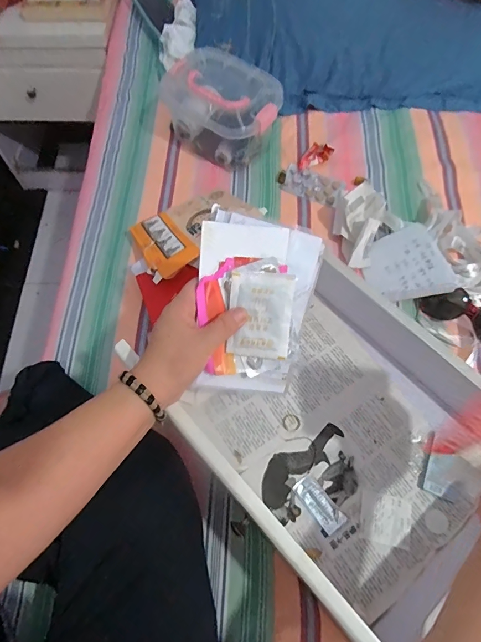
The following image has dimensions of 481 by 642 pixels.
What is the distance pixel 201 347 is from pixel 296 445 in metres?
0.23

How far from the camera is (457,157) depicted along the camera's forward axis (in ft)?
2.42

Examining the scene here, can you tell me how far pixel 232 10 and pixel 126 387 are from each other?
2.575 feet

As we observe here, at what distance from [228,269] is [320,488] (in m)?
0.30

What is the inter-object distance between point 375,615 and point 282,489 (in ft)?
0.53

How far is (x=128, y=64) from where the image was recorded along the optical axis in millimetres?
842

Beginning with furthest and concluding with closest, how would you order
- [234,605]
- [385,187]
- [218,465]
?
[385,187]
[234,605]
[218,465]

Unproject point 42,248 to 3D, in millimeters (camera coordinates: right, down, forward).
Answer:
(-634, -228, 1214)

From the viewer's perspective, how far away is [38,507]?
0.26 meters

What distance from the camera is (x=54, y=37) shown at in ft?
3.00

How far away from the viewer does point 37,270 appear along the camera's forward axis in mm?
1185

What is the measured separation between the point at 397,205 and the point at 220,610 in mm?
666

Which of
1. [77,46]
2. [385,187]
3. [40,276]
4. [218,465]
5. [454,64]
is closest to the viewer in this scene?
[218,465]

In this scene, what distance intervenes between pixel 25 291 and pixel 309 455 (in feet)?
3.35

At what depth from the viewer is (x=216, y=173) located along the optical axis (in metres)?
0.72

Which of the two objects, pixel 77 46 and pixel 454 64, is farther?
pixel 77 46

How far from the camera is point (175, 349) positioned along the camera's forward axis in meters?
0.33

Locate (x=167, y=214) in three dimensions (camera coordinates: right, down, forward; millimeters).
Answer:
(-122, -176, 647)

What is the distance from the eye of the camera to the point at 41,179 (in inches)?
52.27

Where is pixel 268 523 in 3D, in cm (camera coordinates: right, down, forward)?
(2.4, 17.6, 32.2)

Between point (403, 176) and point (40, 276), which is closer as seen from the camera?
point (403, 176)

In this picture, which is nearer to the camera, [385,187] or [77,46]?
[385,187]

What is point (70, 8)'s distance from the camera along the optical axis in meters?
0.88
